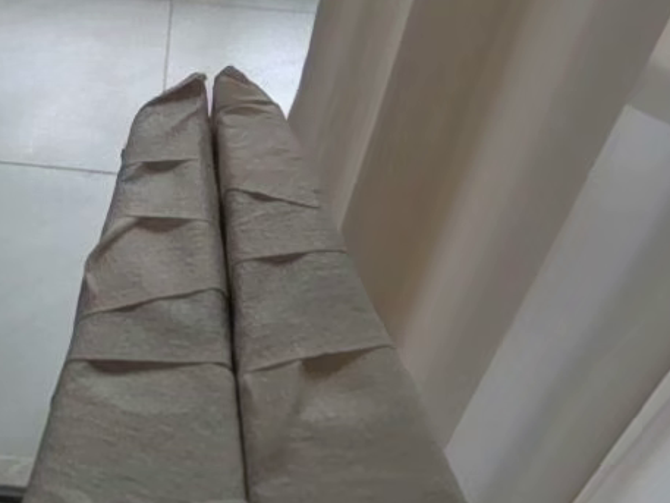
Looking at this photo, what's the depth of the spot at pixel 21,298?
138.7 centimeters.
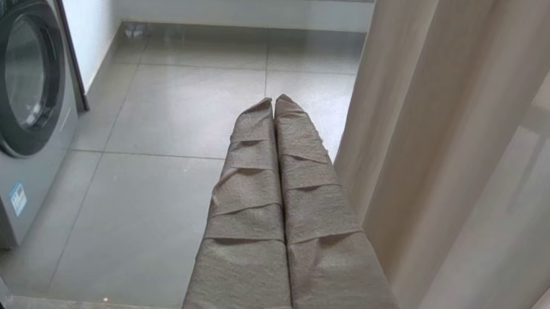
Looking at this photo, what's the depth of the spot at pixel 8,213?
118.0 centimeters.
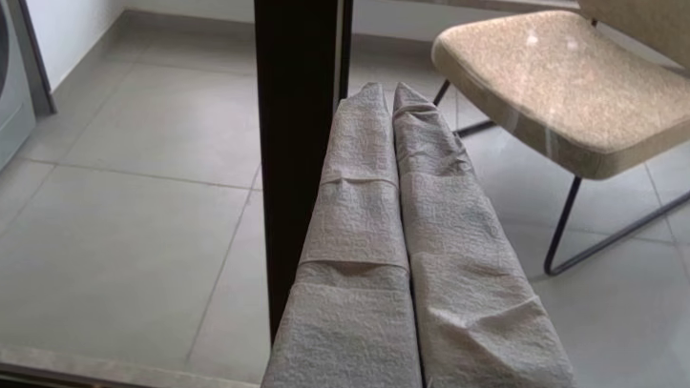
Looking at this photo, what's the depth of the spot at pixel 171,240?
152.5 centimeters.
